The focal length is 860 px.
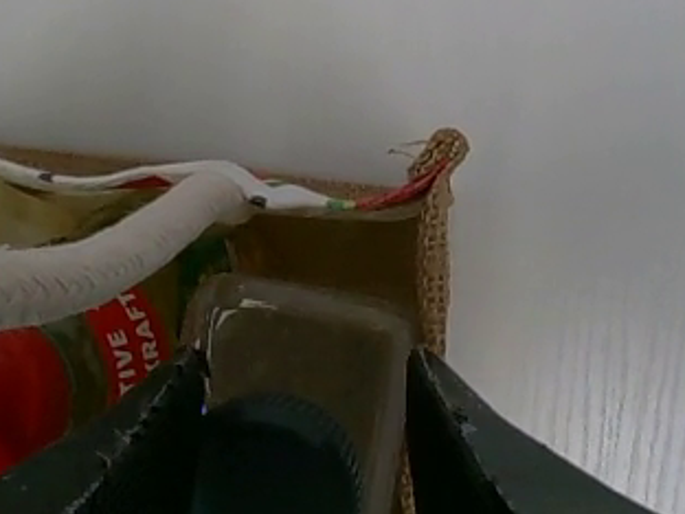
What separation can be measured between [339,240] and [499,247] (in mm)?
158

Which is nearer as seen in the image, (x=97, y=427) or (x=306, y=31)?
(x=97, y=427)

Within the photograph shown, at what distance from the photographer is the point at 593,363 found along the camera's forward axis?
0.316 m

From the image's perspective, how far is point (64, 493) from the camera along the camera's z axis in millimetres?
85

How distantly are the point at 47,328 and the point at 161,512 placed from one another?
5.8 centimetres

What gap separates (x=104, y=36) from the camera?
0.334 m

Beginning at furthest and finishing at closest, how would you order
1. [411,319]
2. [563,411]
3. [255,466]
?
[563,411], [411,319], [255,466]

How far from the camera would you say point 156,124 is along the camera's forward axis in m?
0.331

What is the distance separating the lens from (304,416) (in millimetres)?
142

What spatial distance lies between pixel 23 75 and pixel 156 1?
61 millimetres

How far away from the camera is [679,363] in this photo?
31.3 cm

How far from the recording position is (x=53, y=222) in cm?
17.8

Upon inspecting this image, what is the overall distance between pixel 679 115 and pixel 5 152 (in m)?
0.255

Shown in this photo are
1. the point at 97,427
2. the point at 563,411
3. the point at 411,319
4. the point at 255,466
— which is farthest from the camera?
the point at 563,411

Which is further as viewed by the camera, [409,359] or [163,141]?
[163,141]

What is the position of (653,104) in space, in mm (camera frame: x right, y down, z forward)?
(114, -56, 317)

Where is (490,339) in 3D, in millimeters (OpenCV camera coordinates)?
(54, 30, 319)

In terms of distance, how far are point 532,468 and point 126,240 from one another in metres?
0.064

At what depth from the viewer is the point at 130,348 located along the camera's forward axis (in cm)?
16.1

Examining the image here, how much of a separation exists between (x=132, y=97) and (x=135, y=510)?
26.3cm

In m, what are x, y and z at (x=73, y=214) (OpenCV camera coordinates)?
(-0.055, -0.009, 0.176)

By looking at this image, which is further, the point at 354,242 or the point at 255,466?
the point at 354,242

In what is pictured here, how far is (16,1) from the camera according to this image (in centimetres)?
33.7
